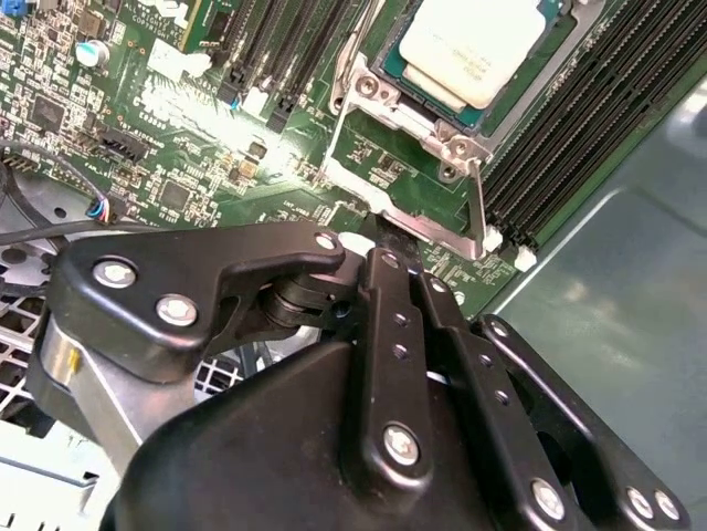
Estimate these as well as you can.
Operator: Of the silver cpu cover @ column 381, row 99 and the surface at column 632, row 419, which is a longer way from the camera? Use a full sentence.
Robot: As for the silver cpu cover @ column 381, row 99 and the surface at column 632, row 419, the farther away is the silver cpu cover @ column 381, row 99.
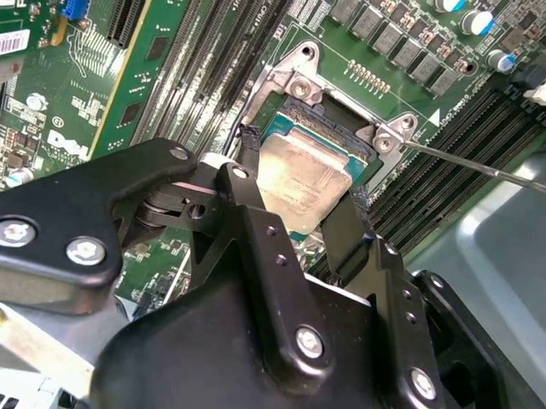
Operator: Of the surface at column 14, row 174 and the cpu @ column 303, row 175, which is a longer way from the camera? Use a full sentence.
Robot: As for the surface at column 14, row 174 and the cpu @ column 303, row 175, the farther away is the surface at column 14, row 174.
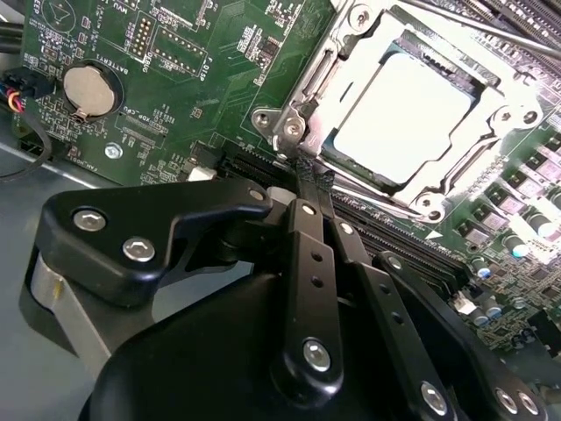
Operator: Of the thin metal lever rod @ column 474, row 24 and the surface at column 552, row 152, which is a longer way from the camera? Use a full sentence.
Robot: As for the thin metal lever rod @ column 474, row 24 and the surface at column 552, row 152, the farther away is the surface at column 552, row 152.
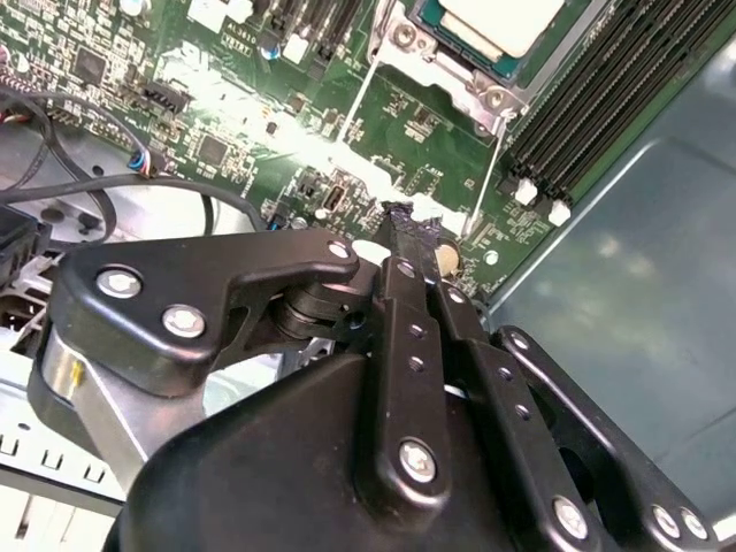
Operator: Of the surface at column 408, row 446 and the cpu cover @ column 443, row 62, which is a longer way from the camera? Use a full sentence.
Robot: As for the surface at column 408, row 446 and the cpu cover @ column 443, row 62, the farther away is the cpu cover @ column 443, row 62.
